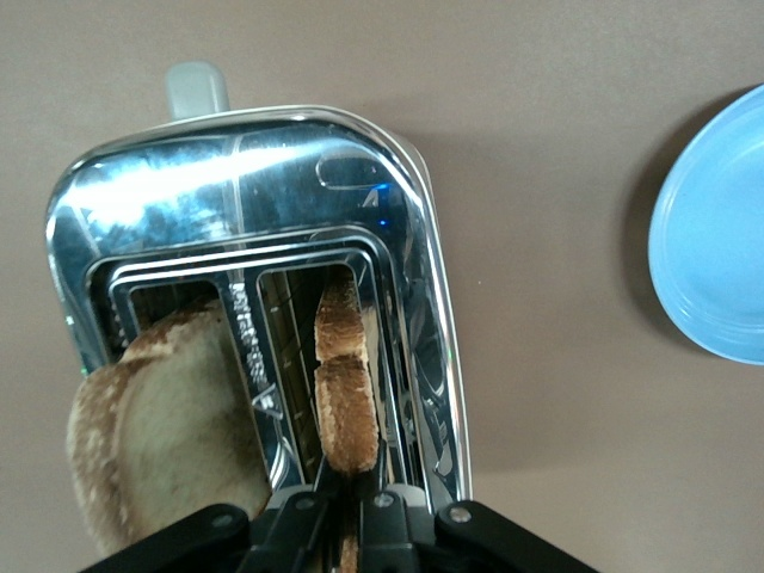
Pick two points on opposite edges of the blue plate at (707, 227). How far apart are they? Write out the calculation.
Real span ≈ 15.6 cm
Opposite edges: (706, 125), (706, 347)
Apparent span = 347 - 125 = 222 px
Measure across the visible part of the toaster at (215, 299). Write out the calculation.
Real span ≈ 15.2 cm
Opposite edges: (66, 320), (443, 269)
Apparent span = √((443 - 66)² + (320 - 269)²) = 380 px
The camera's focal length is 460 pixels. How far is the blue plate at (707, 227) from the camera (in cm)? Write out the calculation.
Distance from the camera = focal length × real span / apparent span = 460 × 15.6 / 222 = 32.3 cm
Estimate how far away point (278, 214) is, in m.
0.16
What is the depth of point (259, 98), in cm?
32.5
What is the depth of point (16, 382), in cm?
40.9
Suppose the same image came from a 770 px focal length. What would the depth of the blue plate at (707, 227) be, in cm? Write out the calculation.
Distance from the camera = focal length × real span / apparent span = 770 × 15.6 / 222 = 54.1 cm
